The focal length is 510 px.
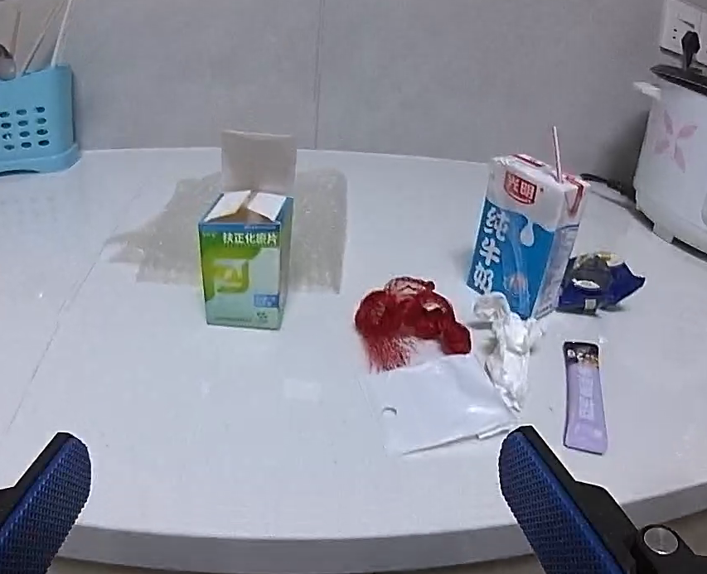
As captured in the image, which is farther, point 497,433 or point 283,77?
point 283,77

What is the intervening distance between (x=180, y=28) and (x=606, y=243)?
1.853 feet

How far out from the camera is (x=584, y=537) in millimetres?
72

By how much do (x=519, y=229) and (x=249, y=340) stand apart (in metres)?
0.199

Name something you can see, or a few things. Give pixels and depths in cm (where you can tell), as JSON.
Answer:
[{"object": "crumpled white tissue", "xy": [505, 349], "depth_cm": 31.5}, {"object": "blue cutlery holder", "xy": [16, 124], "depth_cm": 50.2}, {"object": "red mesh net", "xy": [409, 320]}, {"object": "green-and-white box", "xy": [244, 266], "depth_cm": 29.8}, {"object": "flat white plastic bag", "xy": [442, 407], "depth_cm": 27.7}]

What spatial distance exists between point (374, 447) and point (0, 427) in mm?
203

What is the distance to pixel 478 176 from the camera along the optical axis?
0.650m

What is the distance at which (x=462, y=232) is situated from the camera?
492 millimetres

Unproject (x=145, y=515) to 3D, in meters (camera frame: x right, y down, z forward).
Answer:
(-0.090, 0.102, 0.197)

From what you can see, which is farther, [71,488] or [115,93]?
[115,93]

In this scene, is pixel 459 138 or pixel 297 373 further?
pixel 459 138

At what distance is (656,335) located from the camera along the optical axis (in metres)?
0.372

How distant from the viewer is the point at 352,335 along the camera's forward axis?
32.8 centimetres

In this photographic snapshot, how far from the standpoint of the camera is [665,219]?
0.548 m

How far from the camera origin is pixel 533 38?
61.0cm

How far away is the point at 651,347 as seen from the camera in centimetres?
35.6

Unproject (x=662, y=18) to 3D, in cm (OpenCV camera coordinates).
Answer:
(48.8, -40.8, 59.9)

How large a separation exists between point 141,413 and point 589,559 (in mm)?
236
